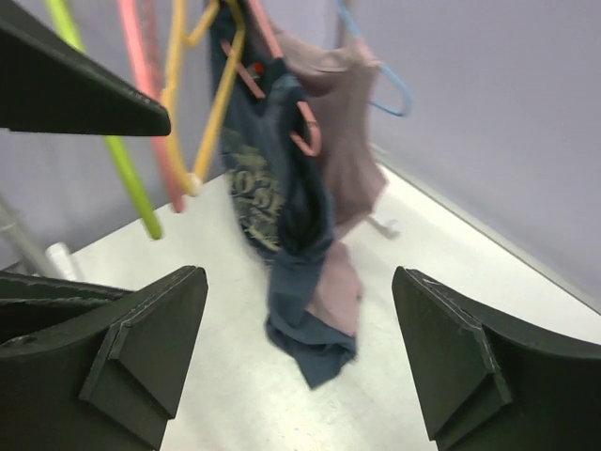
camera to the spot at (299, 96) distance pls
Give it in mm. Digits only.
313
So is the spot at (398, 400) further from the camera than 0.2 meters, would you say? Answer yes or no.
Yes.
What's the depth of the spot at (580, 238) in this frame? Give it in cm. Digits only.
61
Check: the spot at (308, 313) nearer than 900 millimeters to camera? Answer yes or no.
Yes.
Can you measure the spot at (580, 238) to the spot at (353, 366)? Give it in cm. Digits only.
43
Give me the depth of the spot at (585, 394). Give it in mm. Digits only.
54
